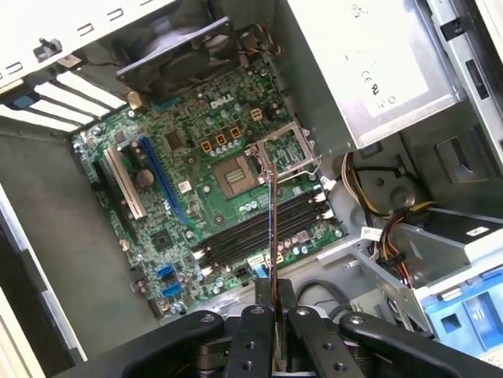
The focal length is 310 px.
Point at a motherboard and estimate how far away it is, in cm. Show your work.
Location: (175, 169)
Edge pixels: (113, 227), (313, 144)
Apparent span = sqrt((313 - 113)^2 + (227 - 144)^2) = 217 px
Physical span: about 24.8 cm
Distance from the camera = focal length * physical span / apparent span = 310 * 24.8 / 217 = 35.4 cm
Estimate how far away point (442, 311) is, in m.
0.205
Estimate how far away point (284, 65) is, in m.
0.306
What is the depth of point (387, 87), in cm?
21.0
